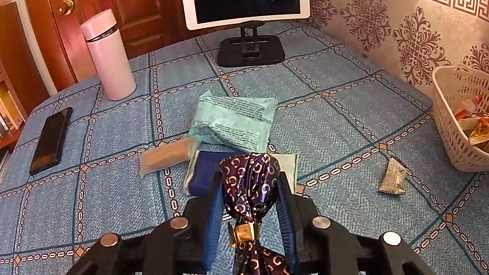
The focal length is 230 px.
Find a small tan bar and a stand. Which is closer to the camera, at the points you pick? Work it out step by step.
Small tan bar: pixel (165, 155), depth ≈ 25.3 cm
Stand: pixel (251, 53), depth ≈ 44.6 cm
Compare the depths: 25.3 < 44.6
Closer: small tan bar
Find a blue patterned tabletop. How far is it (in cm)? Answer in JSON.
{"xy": [99, 138], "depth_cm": 31.1}
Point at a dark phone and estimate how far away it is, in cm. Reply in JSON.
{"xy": [50, 140], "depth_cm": 30.8}
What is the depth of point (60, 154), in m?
0.288
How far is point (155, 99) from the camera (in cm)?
37.8
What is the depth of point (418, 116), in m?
0.287
